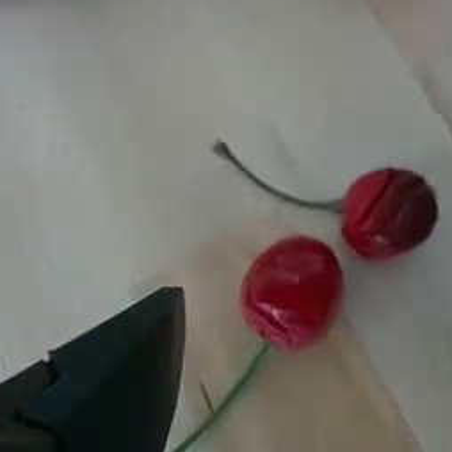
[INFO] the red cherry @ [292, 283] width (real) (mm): 21
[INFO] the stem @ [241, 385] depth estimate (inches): 5.4
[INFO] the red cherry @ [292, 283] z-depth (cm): 12.1
